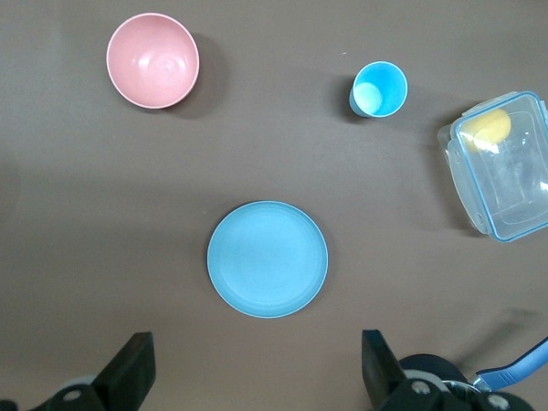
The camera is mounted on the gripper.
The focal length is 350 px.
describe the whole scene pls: A pink bowl, a blue cup, a blue plate and a clear lidded container with something yellow in it are spread out on a plain grey-brown surface. Black gripper parts show along the bottom edge, and a blue handle sticks in at the lower right.
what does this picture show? It's a view from above of a few pieces of colourful tableware and a clear food container on a grey-brown surface, with black gripper parts at the bottom.
Distance of the surface at [408, 340] relative to the blue plate @ [268, 258]? Roughly is fine. 12in
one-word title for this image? Tableware
How much distance separates the camera from the blue plate @ [268, 258]? Roughly is fine. 24in
Camera-to-surface at [394, 390] range? Roughly is fine. 4in
For this image, determine the depth of the surface at [408, 340]. Roughly is fine. 24in
